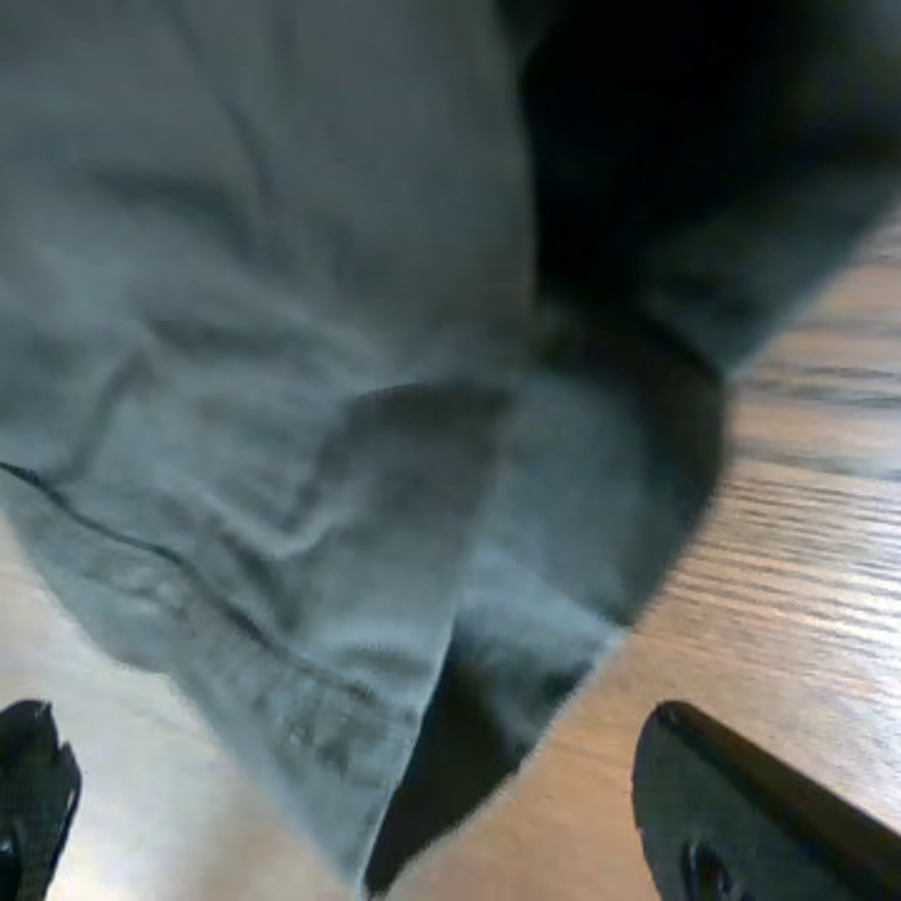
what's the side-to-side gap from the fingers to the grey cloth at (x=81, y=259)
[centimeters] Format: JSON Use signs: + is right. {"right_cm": -5.0}
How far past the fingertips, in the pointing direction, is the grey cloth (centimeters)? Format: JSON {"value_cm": 7.9}
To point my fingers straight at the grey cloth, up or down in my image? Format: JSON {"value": "up"}
